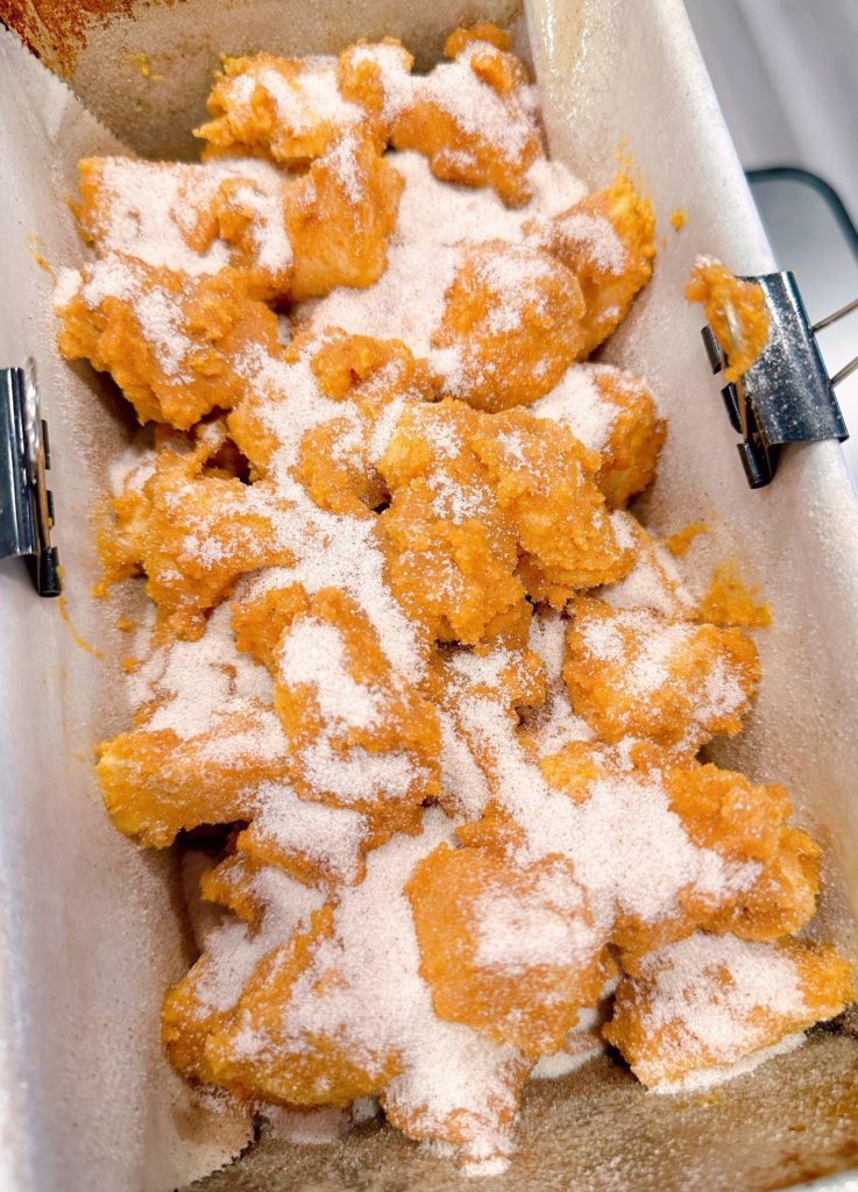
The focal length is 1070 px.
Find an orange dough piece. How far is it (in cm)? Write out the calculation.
Pixel: (344, 707)
Edge pixels: (276, 593), (412, 827)
Span in the image = √((412 − 276)² + (827 − 593)²) = 271 px
Actual span ≈ 4.2 cm
Depth = focal length × actual span ÷ span in the image = 1070 × 4.2 ÷ 271 = 16.6 cm
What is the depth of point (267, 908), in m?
0.17
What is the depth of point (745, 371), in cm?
17.2
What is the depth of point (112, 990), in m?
0.16
